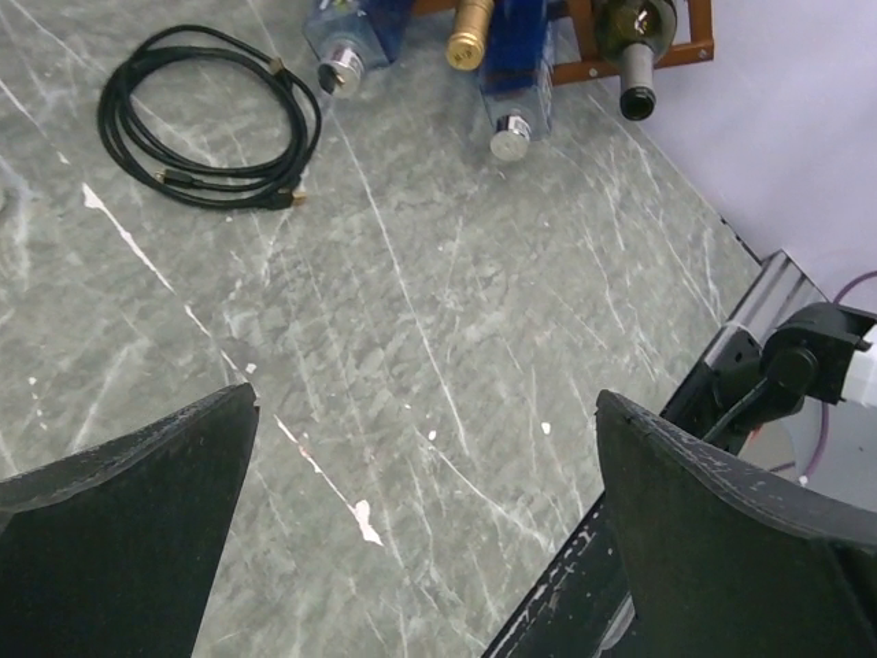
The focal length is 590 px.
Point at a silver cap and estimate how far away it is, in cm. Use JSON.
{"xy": [511, 130], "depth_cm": 50.9}
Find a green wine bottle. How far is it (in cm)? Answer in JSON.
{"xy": [640, 30], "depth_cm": 52.6}
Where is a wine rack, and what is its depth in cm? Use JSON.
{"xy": [694, 51], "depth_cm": 57.0}
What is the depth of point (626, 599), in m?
0.467
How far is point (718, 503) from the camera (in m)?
0.082
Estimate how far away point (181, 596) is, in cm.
11.0
